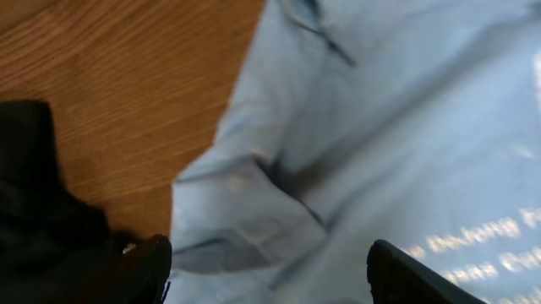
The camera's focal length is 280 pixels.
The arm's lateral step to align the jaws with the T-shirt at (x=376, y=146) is 6 centimeters right.
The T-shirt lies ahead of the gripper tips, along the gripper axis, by 8 centimeters.
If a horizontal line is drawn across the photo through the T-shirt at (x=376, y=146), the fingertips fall below it.
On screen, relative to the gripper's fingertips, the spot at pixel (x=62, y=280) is lower.
